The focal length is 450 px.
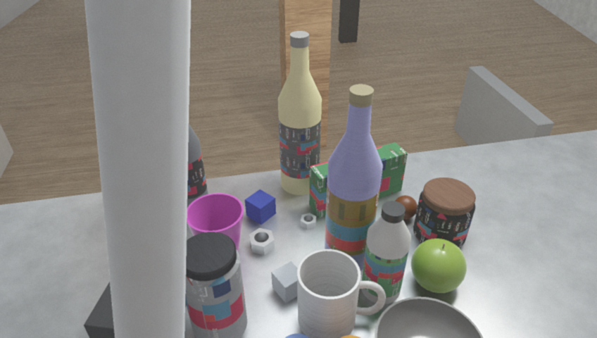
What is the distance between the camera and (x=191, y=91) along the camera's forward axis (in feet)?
9.408

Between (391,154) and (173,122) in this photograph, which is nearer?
(173,122)

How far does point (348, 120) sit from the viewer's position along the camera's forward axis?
584 millimetres

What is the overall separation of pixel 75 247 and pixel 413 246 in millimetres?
569

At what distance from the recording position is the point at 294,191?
863mm

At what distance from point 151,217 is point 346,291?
0.410 m

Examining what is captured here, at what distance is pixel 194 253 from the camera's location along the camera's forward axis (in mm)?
545

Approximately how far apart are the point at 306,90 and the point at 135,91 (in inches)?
19.85

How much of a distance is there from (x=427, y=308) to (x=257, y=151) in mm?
1771

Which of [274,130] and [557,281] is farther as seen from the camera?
[274,130]

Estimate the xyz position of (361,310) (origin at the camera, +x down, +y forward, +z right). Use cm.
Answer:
(19.7, 62.6, 8.7)

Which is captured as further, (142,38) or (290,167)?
(290,167)

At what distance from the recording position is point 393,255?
60.4 cm

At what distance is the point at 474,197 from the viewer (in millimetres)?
713

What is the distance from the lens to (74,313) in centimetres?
65.8

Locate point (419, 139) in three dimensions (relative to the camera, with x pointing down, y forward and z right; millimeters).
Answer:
(-156, 2415, 645)

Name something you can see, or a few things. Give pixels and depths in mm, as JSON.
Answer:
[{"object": "nut", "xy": [308, 218], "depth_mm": 806}, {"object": "block", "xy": [285, 282], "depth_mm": 656}, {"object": "ball", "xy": [408, 205], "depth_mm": 784}, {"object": "cup", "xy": [216, 215], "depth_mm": 762}]

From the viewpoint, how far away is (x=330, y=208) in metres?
0.658
